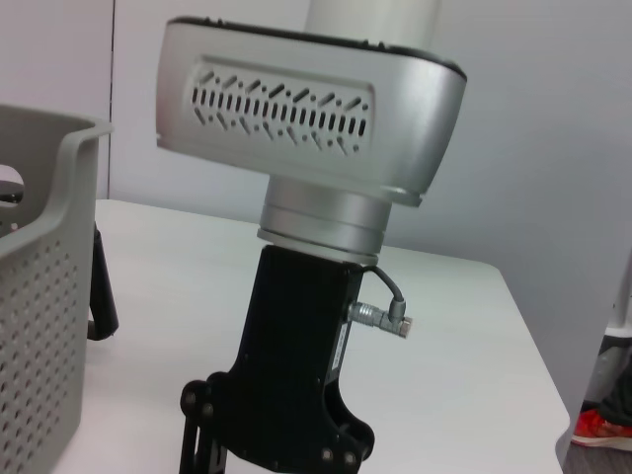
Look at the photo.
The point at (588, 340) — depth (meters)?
0.882 m
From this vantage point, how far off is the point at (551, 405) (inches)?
19.1 in
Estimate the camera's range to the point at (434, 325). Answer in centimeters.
60.4 cm
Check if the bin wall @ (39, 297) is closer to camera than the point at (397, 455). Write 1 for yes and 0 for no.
1
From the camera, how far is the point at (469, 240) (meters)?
0.860 m
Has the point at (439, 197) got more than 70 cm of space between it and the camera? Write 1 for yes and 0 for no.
1
